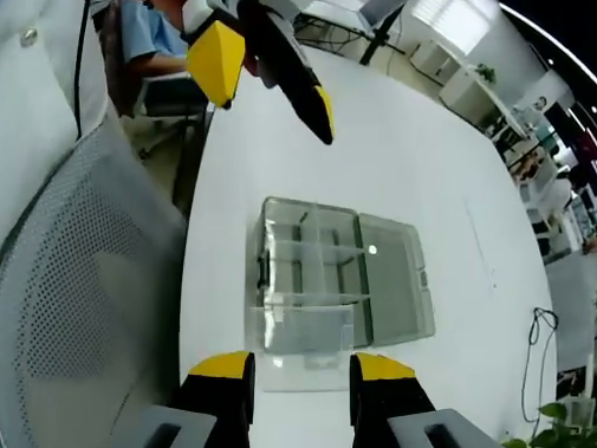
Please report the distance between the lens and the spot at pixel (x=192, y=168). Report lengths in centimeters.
Looks like 113.0 centimeters.
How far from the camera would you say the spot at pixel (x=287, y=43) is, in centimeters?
16.5 centimeters, roughly.
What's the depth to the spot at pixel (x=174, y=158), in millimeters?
1132 millimeters or so.
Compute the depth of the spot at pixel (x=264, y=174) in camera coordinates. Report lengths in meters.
Looks like 0.341 meters.
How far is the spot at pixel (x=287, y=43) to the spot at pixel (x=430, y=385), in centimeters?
Estimated: 44.2 centimeters.
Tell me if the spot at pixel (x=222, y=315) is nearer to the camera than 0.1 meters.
No.
